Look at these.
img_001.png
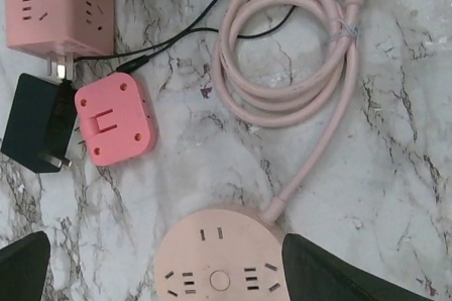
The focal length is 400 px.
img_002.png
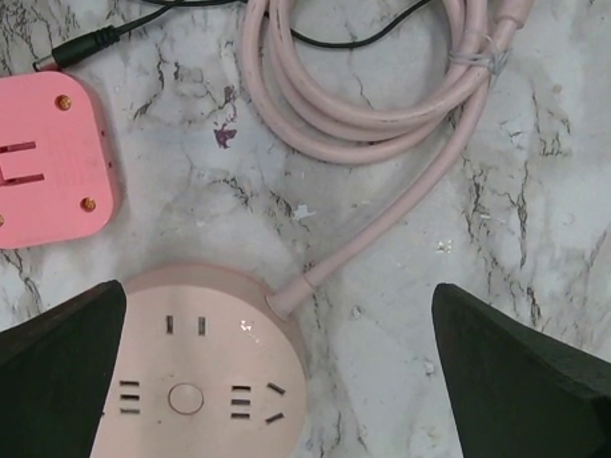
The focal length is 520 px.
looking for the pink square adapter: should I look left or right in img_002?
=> left
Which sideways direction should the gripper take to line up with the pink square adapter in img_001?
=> left
